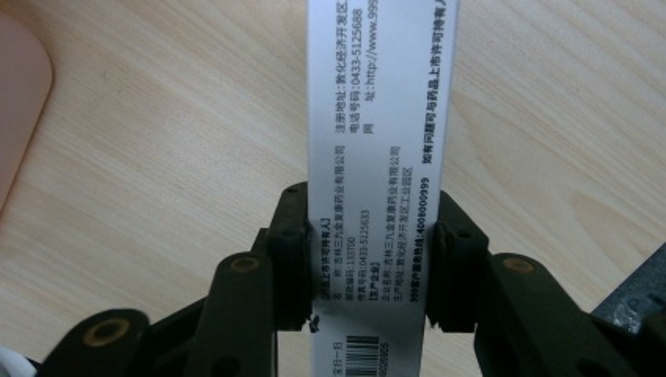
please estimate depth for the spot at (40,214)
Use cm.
That's 17.5 cm.
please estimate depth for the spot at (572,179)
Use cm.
That's 16.8 cm.
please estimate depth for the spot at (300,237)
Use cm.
That's 6.6 cm.
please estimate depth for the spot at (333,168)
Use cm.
That's 6.3 cm.
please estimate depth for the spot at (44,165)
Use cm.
That's 16.7 cm.
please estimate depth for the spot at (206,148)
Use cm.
That's 16.4 cm.
